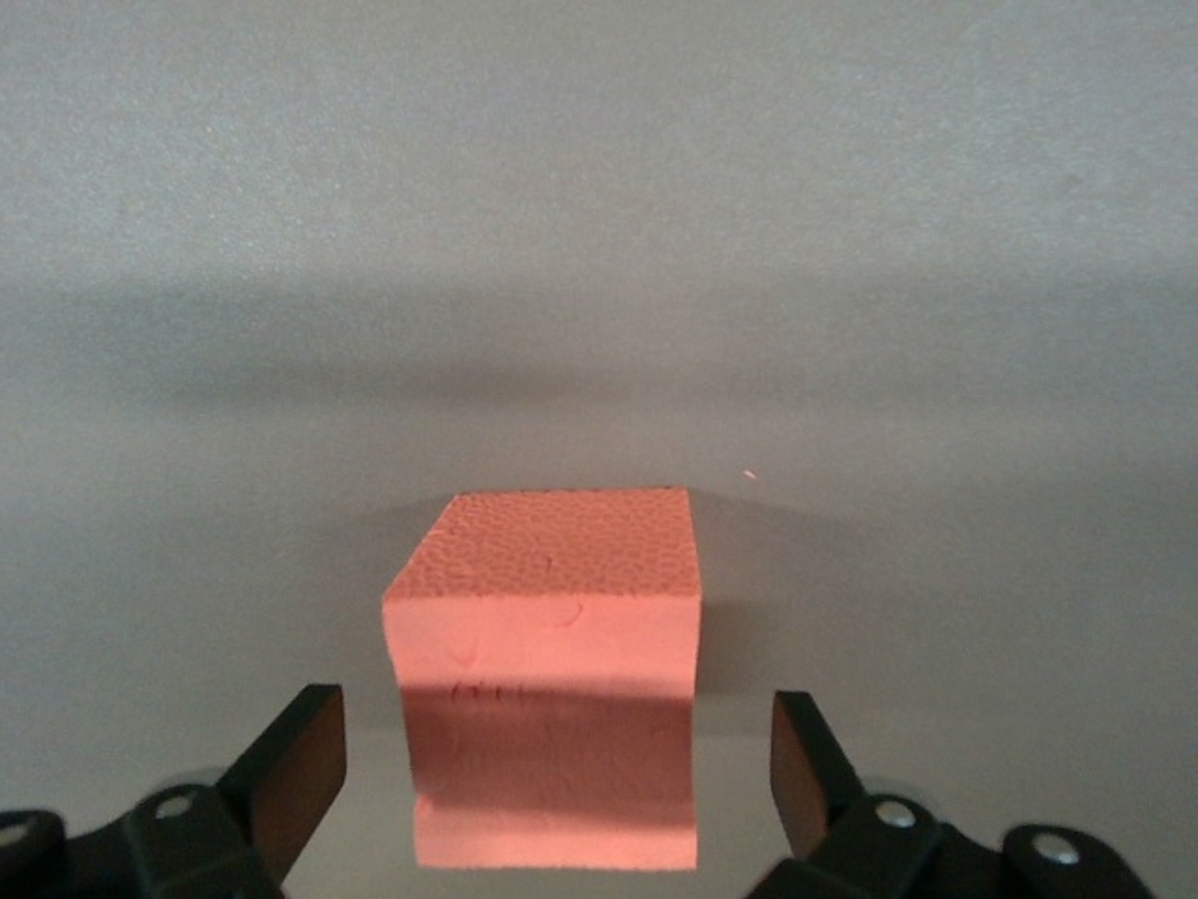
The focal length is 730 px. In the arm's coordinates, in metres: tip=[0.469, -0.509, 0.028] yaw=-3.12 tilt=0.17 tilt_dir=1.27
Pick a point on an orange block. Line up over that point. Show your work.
Orange block: at (545, 677)
Where the gripper would land: (559, 731)
Gap right in the picture ≈ 0.002 m
Gap up in the picture ≈ 0.028 m
Picture right, in the arm's axes = (cos(yaw), sin(yaw)) = (cos(-3.12), sin(-3.12)) = (-1.000, -0.022)
Picture up, in the arm's axes = (-sin(yaw), cos(yaw)) = (0.022, -1.000)
Move = gap right × picture right + gap up × picture up = 0.002 × (-1.000, -0.022) + 0.028 × (0.022, -1.000) = (-0.001, -0.028) m
New position = tip + move = (0.469, -0.509) + (-0.001, -0.028) = (0.468, -0.537) m
Length of the move = √((-0.001)² + (-0.028)²) = 0.028 m
Already lined up (within 0.02 m)? 0.028 ≥ 0.02, so no
